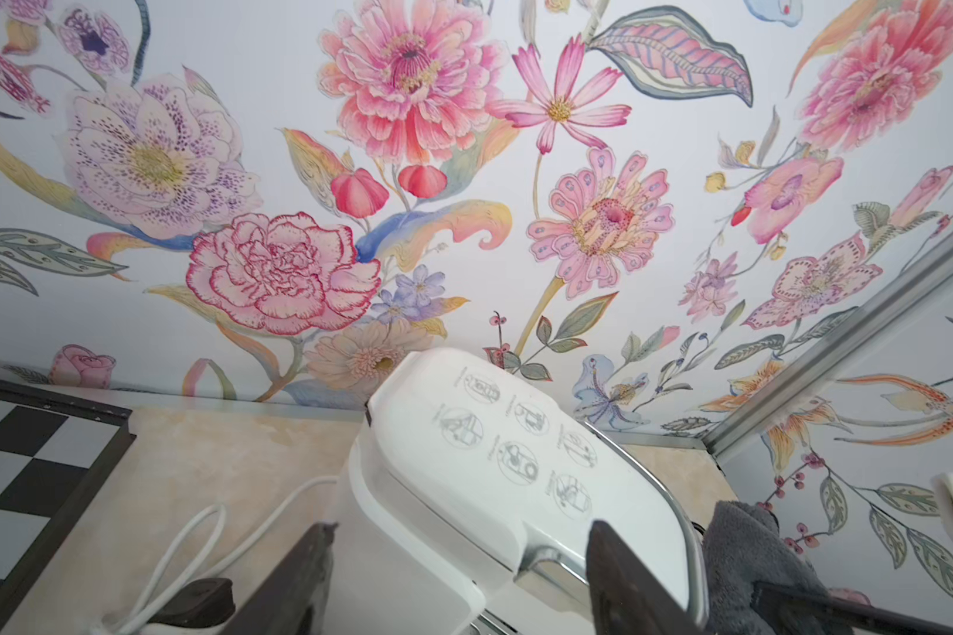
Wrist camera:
Q1. Keeping the chessboard located at 12,452 where it is, which way must the grey cloth located at 746,555 be moved to reach it, right or left?
A1. left

Q2. Compared with the chessboard located at 12,452, is the white machine located at 477,484 farther from the camera or closer to it?
A2. closer

Q3. To drag the grey cloth located at 746,555 across to the chessboard located at 12,452, does it go up or down in the image?
A3. up

Q4. In the wrist camera image, does the white machine located at 477,484 need to be moved right or left to be at the chessboard located at 12,452?
A4. left

